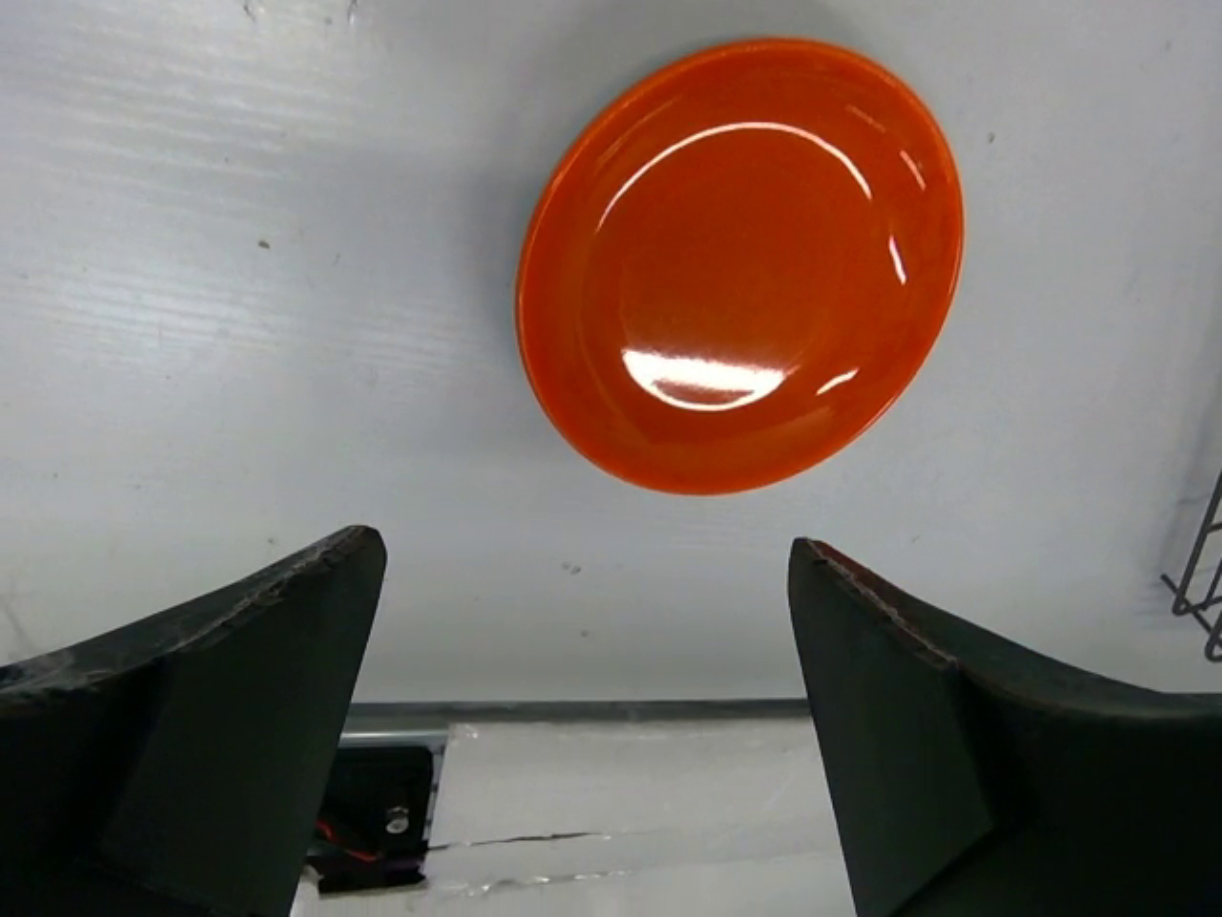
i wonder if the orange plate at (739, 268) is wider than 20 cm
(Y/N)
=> N
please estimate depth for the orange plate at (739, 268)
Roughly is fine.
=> around 0.25 m
